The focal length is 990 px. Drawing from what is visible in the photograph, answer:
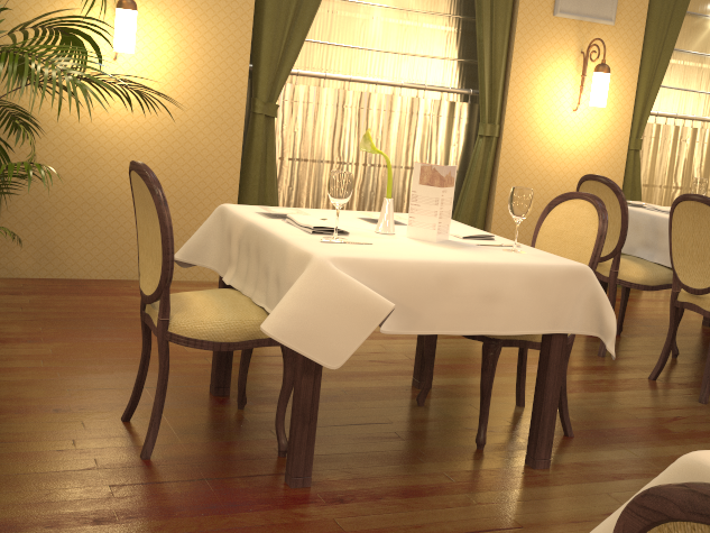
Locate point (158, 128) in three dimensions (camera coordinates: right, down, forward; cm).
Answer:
(-115, -81, 587)

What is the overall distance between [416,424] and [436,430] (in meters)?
0.09

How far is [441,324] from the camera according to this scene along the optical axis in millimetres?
3205

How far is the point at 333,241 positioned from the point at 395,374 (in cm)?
143

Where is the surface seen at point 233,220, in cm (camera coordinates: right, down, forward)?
(-45, -17, 375)

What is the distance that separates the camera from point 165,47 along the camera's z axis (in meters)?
5.79

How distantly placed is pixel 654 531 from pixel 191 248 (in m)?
3.21

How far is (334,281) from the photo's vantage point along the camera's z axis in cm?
298

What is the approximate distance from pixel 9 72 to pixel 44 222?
1389mm

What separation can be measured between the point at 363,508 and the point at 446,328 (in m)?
0.62

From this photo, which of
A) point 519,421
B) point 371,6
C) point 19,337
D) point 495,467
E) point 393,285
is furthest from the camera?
point 371,6

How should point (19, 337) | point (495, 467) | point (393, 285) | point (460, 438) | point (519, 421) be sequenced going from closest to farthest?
point (393, 285)
point (495, 467)
point (460, 438)
point (519, 421)
point (19, 337)

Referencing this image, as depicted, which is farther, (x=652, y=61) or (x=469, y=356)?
(x=652, y=61)

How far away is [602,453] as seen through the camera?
3.77 m

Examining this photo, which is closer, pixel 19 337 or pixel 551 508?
pixel 551 508

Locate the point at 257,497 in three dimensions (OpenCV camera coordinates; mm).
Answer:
(-297, 706, 3072)

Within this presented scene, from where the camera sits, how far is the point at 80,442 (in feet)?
11.1

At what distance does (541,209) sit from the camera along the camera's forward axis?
7040 millimetres

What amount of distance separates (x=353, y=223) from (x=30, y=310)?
207cm

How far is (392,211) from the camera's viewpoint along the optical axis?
3.61 m

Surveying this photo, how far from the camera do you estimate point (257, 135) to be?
6141 millimetres

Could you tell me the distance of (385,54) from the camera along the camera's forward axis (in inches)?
259
